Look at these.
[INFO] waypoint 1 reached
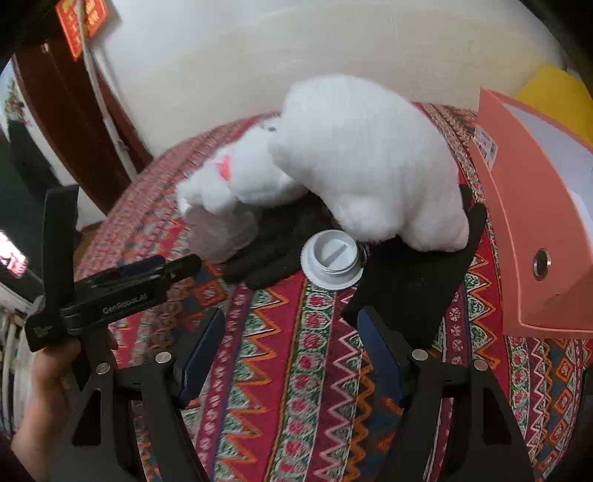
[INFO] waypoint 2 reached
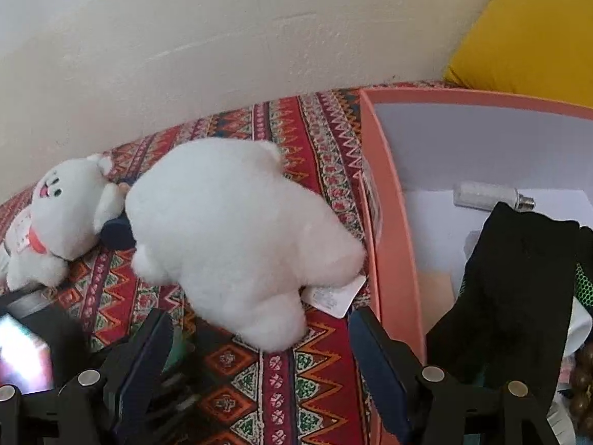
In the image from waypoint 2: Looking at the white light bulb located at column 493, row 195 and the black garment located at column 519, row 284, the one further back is the white light bulb.
